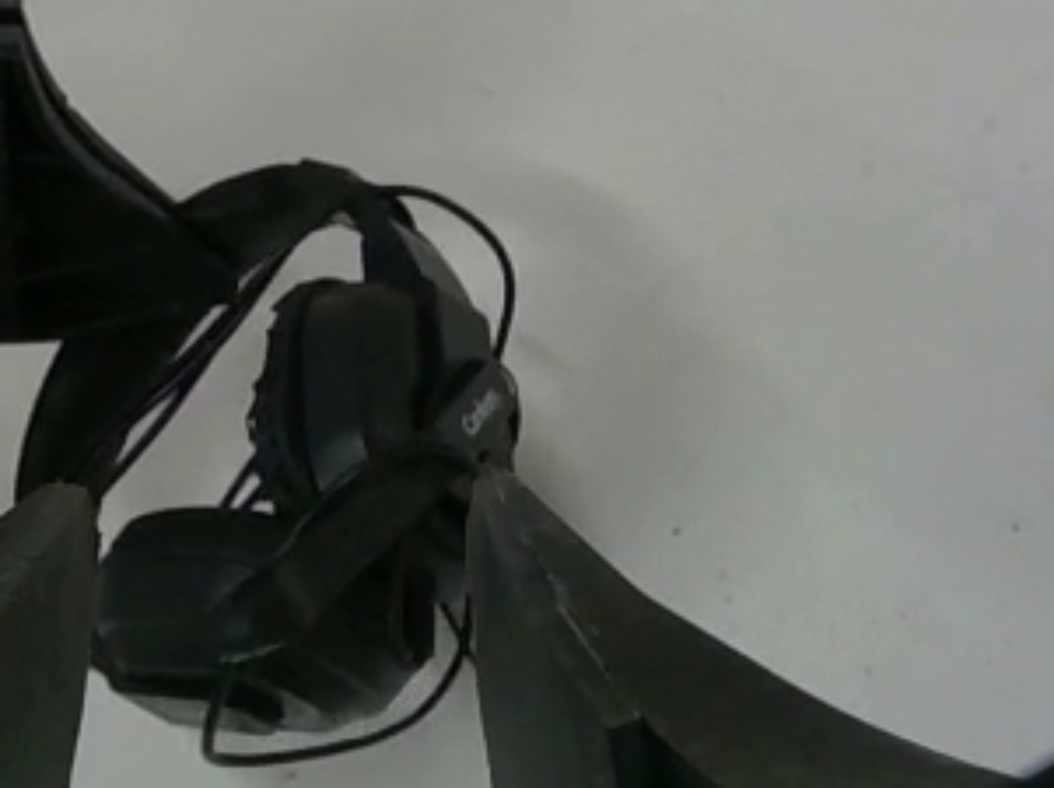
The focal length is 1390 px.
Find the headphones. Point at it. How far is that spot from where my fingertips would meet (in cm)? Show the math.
Where the fingertips would meet: pixel (280, 508), depth ≈ 14.9 cm
Headphones: pixel (278, 607), depth ≈ 31.7 cm
Ahead = object depth - fingertip depth = 31.7 - 14.9 = 16.8 cm
Right of the fingertips ≈ -0.6 cm
Down from the fingertips ≈ 4.4 cm
Total distance = √(ahead² + right² + down²) = √(16.8² + (-0.6)² + 4.4²) = 17.4 cm
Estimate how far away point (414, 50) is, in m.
0.61
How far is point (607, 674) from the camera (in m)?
0.09
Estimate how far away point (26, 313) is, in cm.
44.0
